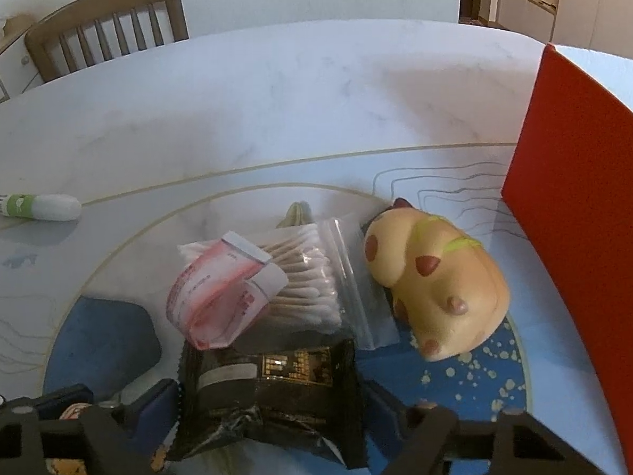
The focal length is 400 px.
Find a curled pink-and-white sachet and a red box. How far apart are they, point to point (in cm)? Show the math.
Curled pink-and-white sachet: at (220, 298), depth ≈ 14.4 cm
Red box: at (598, 261), depth ≈ 13.2 cm
Gap in the image plane ≈ 16.6 cm
Depth gap = 14.4 - 13.2 = 1.2 cm
Distance = √(gap in the image plane² + depth gap²) = √(16.6² + 1.2²) = 16.6 cm
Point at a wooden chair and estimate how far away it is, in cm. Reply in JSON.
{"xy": [108, 26], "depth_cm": 80.0}
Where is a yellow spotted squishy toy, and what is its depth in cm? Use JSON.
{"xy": [433, 293], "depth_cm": 13.5}
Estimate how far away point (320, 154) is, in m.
0.245
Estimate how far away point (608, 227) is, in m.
0.122
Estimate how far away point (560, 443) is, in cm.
6.4
